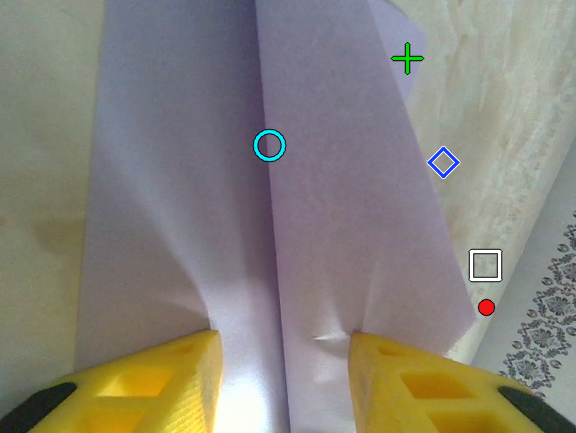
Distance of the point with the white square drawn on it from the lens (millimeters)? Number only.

348

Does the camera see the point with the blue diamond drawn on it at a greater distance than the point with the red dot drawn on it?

no

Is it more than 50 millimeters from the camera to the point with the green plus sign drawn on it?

yes

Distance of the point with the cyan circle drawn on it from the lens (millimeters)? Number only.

80

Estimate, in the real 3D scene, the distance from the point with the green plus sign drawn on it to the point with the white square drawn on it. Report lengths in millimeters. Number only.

303

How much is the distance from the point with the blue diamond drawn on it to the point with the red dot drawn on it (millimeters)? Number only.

384

